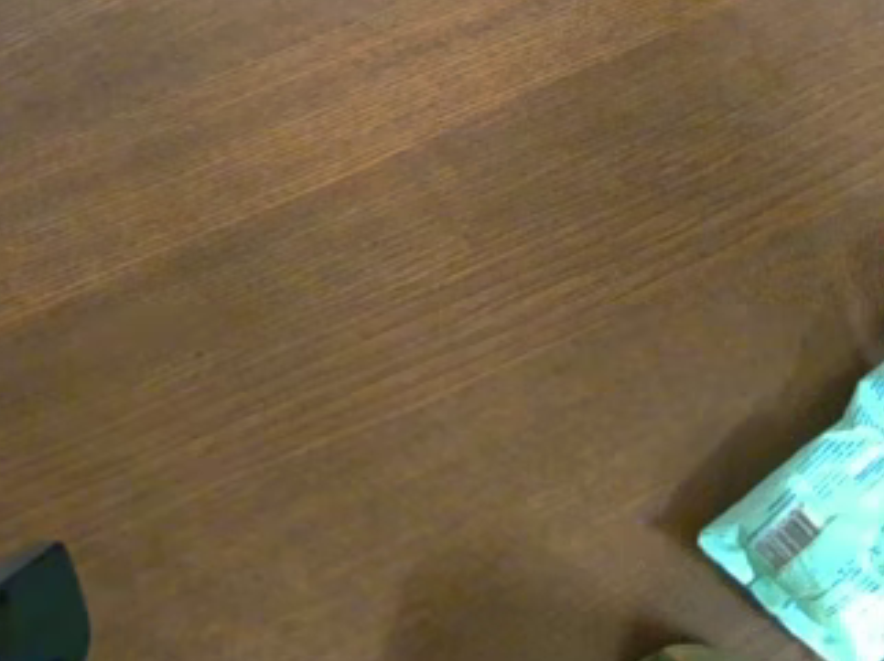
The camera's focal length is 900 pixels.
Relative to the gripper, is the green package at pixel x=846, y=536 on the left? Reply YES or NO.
NO
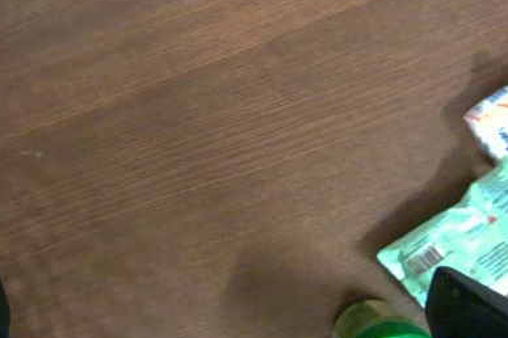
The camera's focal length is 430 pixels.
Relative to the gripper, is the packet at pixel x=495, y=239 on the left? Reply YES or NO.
NO
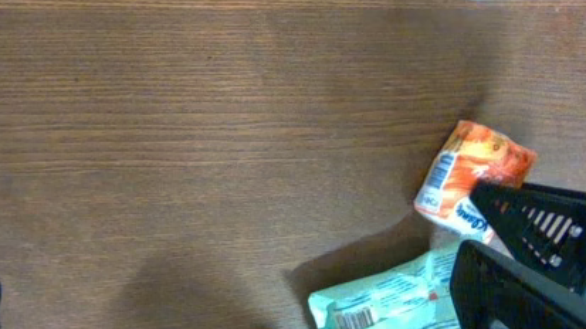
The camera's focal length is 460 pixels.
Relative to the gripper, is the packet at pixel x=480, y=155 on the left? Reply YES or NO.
NO
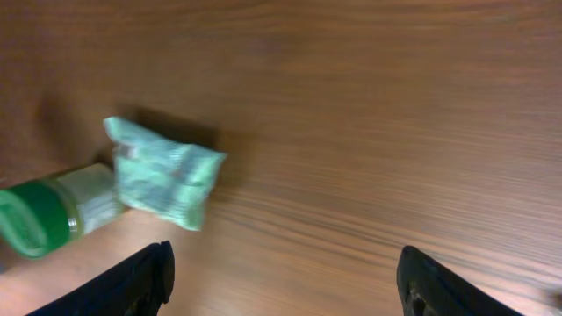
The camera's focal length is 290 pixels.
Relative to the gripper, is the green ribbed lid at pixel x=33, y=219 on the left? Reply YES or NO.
YES
